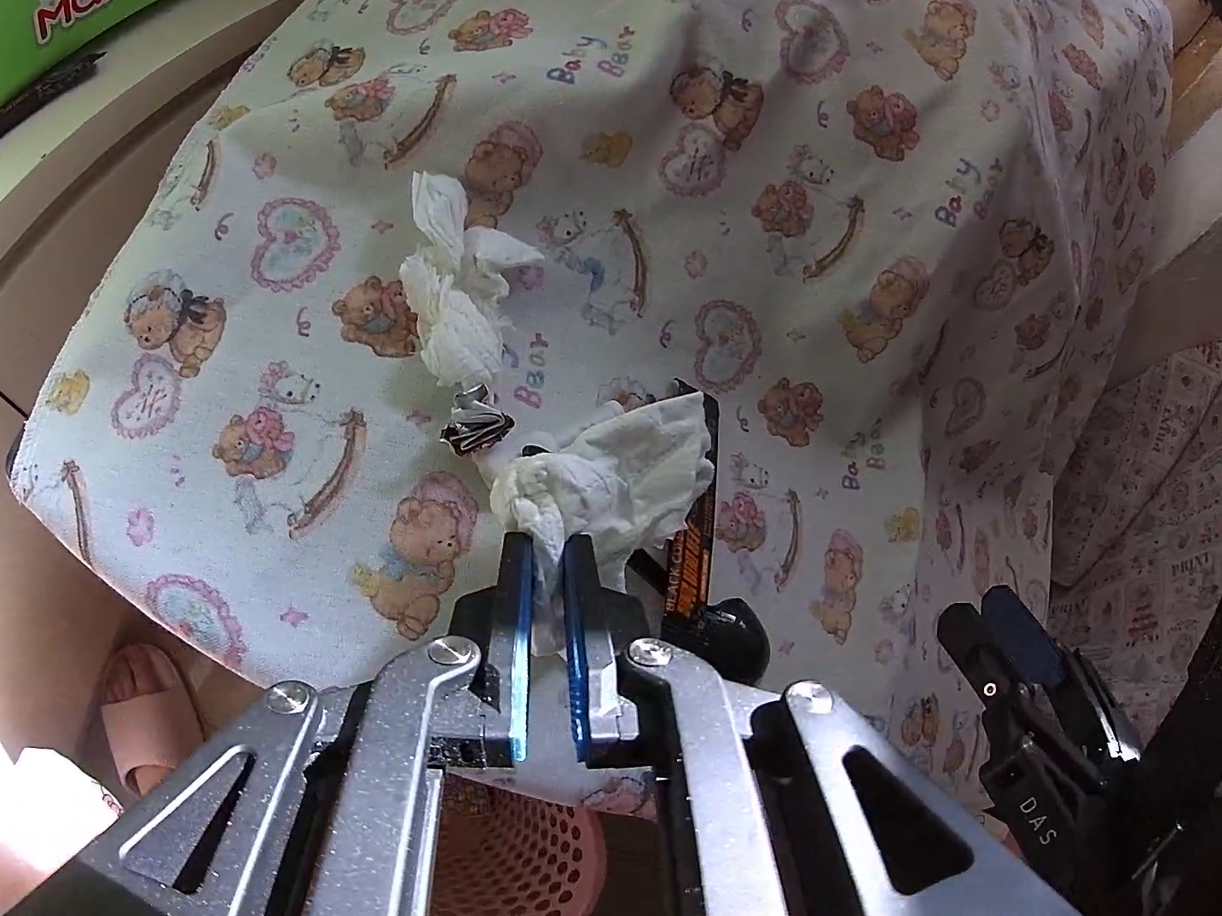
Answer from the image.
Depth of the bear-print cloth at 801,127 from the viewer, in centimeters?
approximately 16.1 centimeters
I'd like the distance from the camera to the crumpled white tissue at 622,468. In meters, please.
approximately 0.135 meters
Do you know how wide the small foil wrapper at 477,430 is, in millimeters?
approximately 17 millimeters
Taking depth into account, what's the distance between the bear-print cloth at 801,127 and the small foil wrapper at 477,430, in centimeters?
approximately 16.5 centimeters
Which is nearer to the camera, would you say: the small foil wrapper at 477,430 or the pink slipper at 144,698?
the small foil wrapper
